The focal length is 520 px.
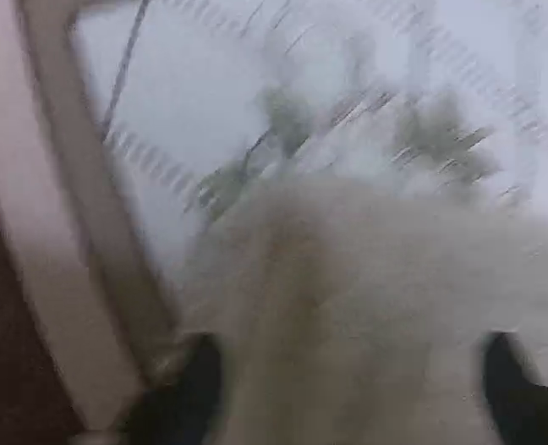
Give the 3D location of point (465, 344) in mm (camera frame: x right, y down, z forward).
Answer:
(71, 47, 181)

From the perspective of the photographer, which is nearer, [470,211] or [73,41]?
[73,41]

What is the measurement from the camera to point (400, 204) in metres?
0.189

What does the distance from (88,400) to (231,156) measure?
3.78 inches

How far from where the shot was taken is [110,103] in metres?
0.172

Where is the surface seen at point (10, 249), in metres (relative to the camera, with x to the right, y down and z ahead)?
(-0.089, 0.009, 0.159)

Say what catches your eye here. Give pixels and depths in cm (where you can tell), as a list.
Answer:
- white fluffy garment (515, 333)
- white patterned blanket (515, 37): 21.3 cm

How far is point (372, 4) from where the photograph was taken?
0.651 ft

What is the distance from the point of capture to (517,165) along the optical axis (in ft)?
0.669

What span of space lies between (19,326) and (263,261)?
8.7 centimetres

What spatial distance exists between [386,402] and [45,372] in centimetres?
11.6

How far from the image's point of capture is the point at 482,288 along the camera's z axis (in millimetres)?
188

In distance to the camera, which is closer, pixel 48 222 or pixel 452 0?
pixel 48 222

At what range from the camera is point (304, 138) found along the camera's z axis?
18.5 cm

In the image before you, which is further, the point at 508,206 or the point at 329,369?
the point at 508,206

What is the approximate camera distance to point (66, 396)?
157 millimetres

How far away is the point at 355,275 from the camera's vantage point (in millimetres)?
181
